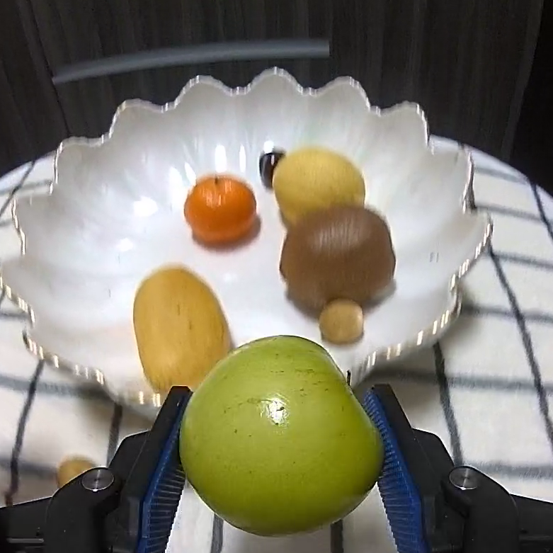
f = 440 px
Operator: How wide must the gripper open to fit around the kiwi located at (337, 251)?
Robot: 6.2 cm.
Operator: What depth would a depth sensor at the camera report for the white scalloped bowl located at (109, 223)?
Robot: 30.1 cm.
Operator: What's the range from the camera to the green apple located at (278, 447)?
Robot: 8.1 cm.
